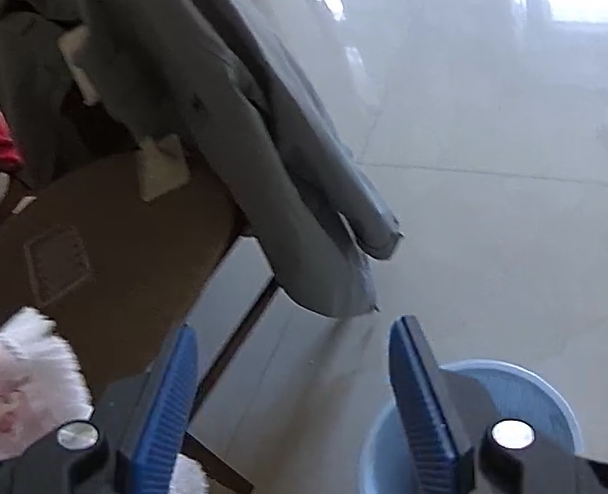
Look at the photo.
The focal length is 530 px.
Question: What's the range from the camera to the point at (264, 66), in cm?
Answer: I'd estimate 50.5 centimetres.

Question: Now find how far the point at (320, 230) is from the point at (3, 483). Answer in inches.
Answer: Looks like 24.3 inches.

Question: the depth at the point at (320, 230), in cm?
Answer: Roughly 67.8 centimetres.

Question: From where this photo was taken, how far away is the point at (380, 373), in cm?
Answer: Somewhere near 88.0 centimetres.

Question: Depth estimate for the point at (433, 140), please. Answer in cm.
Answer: About 114.3 centimetres.

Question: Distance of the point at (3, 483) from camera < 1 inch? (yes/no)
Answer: no

